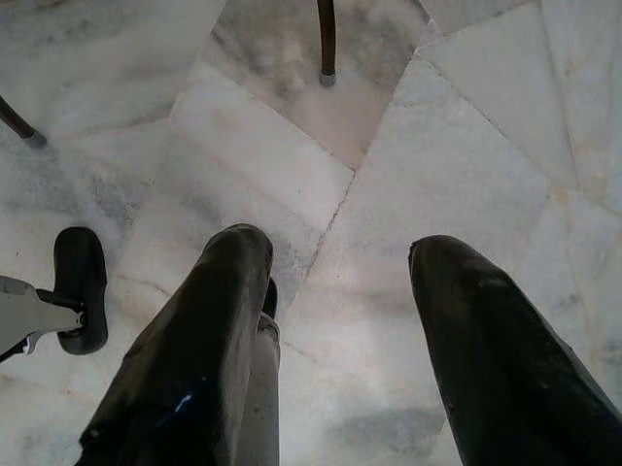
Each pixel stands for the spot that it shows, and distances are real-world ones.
Question: For the log: distance between the point at (427, 176) and the point at (225, 203)? Round it.
Answer: 35 centimeters

Question: How far into the scene is the point at (316, 382), counting from the camera? Round it.
Answer: 66 centimeters

Question: What's the distance to the point at (348, 298) from the camera position? Round it.
Answer: 67 centimeters

Question: Work out how far the point at (273, 26) is from the camera's viewpoint. Round it.
Answer: 65 centimeters

Question: How far off is the point at (127, 146) from the point at (294, 62)? Round it.
Answer: 31 centimeters

Question: What's the spatial distance between the point at (316, 382) and the point at (273, 26)? Round it.
Answer: 60 centimeters

Question: Camera distance of the point at (294, 62)? Round it.
Answer: 66 centimeters

